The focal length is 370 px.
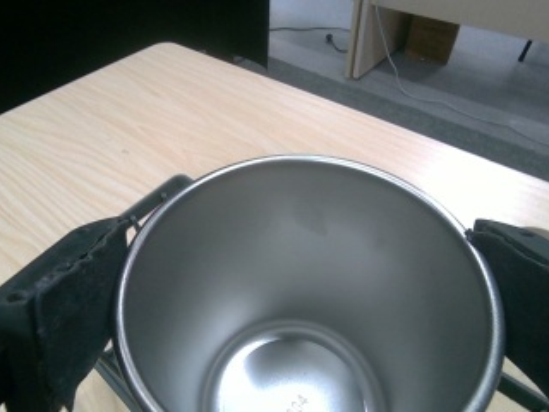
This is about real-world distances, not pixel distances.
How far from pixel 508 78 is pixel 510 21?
568mm

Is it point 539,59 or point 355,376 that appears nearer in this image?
point 355,376

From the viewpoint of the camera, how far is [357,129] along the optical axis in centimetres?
40.2

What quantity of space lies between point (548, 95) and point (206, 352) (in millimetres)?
2024

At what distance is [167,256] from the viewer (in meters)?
0.093

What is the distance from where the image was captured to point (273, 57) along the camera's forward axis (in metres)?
1.910

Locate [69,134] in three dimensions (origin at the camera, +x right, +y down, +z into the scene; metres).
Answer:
(-0.228, -0.079, 0.404)

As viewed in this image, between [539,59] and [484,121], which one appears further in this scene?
[539,59]

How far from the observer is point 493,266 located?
0.085m

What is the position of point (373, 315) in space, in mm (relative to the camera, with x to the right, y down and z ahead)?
(29, 32, 110)

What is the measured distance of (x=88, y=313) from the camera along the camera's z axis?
0.070m

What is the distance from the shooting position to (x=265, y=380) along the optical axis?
0.361 ft

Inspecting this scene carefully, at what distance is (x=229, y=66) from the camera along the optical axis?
19.98 inches

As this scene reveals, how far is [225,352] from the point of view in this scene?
0.113 metres

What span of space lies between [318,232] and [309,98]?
0.357 m

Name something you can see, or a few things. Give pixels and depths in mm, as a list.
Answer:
- steel cup (309,290): 121 mm

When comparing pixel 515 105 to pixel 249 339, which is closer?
pixel 249 339

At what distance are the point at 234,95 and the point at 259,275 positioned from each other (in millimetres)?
372
